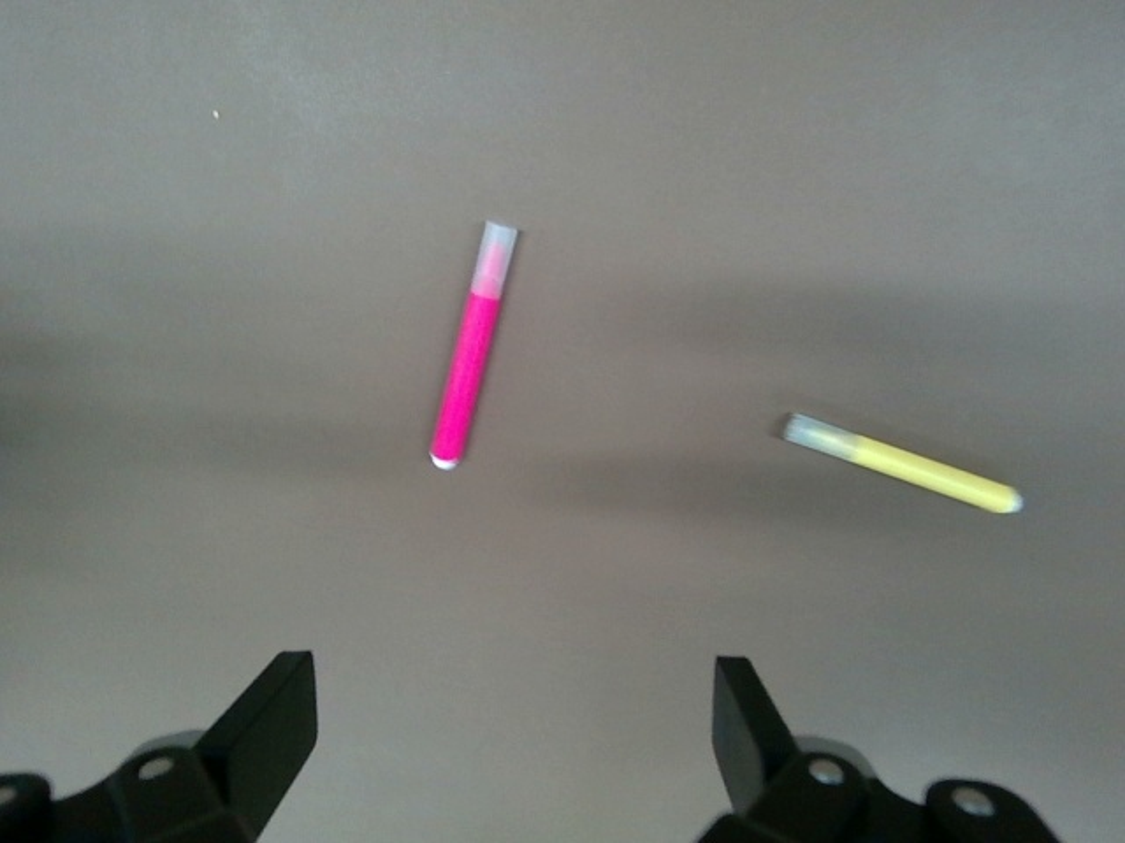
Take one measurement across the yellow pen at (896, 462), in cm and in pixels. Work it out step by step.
True size: about 13.9 cm
Opposite edges: (783, 424), (1022, 506)
Size in pixels = sqrt((1022 - 783)^2 + (506 - 424)^2) = 253 px
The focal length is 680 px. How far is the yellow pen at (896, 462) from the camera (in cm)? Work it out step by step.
Depth = focal length * true size / size in pixels = 680 * 13.9 / 253 = 37.4 cm
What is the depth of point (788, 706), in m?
0.429
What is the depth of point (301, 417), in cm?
37.6
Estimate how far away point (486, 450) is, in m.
0.378
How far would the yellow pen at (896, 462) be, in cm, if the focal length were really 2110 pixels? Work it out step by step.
Depth = focal length * true size / size in pixels = 2110 * 13.9 / 253 = 115.9 cm
